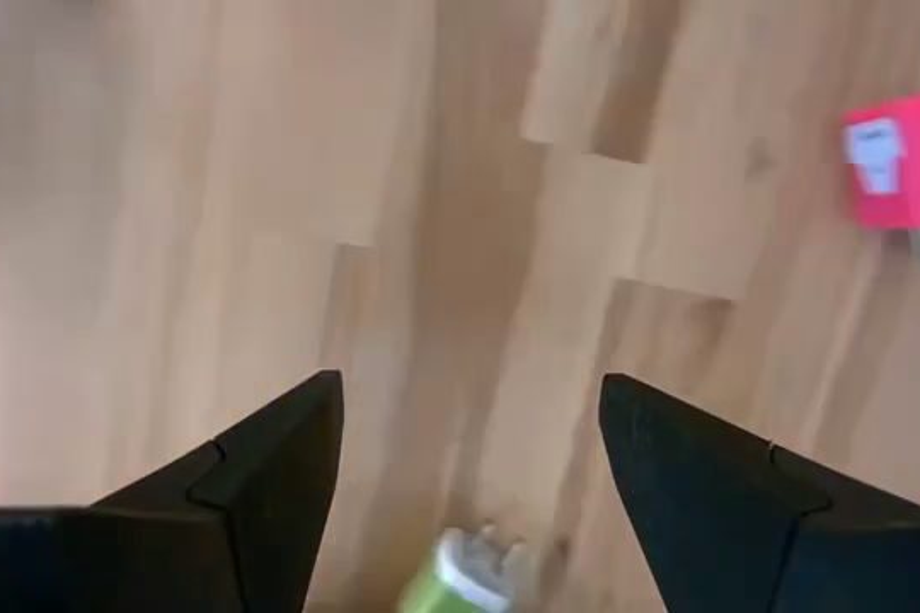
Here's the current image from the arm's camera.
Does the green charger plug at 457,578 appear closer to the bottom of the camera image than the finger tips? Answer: yes
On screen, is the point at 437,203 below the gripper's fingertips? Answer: no
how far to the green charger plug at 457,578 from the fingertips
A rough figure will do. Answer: approximately 11 centimeters
